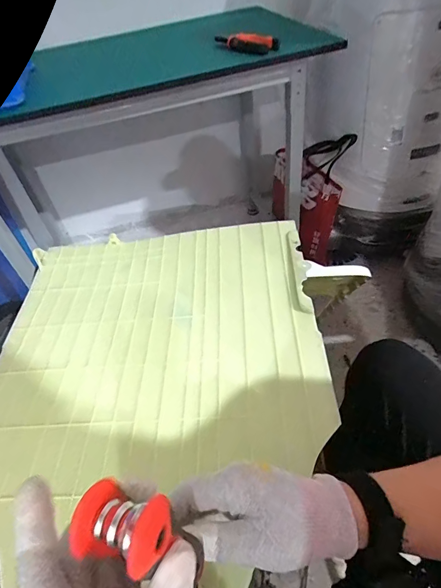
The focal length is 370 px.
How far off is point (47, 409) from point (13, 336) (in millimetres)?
140

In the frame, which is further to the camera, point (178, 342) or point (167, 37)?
point (167, 37)

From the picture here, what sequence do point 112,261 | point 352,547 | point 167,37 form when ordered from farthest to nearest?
point 167,37, point 112,261, point 352,547

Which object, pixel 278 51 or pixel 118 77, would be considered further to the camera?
pixel 118 77

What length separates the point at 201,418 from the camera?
0.38 metres

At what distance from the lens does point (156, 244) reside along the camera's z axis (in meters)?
0.58

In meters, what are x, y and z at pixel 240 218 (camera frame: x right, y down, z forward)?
(0.099, -0.366, 1.802)

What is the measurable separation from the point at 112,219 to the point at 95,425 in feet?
4.77

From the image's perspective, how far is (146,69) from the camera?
1.14 m

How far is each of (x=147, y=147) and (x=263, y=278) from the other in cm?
138.5

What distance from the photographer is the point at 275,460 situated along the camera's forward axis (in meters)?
0.34

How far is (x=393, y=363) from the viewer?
535 millimetres

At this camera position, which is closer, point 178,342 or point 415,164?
point 178,342

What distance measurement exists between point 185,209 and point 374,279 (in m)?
0.98

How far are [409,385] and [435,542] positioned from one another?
256 millimetres

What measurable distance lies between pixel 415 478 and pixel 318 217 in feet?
3.34

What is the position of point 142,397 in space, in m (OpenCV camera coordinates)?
(-0.086, 0.114, 0.406)

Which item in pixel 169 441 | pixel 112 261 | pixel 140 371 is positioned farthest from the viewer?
pixel 112 261

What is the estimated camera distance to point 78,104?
4.274 feet

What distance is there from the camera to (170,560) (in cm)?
16.7

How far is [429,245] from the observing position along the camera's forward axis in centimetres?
105.5

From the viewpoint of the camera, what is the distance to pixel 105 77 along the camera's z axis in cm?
119.7

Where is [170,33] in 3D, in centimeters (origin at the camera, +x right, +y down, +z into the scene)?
(-13.5, -71.1, 101.0)
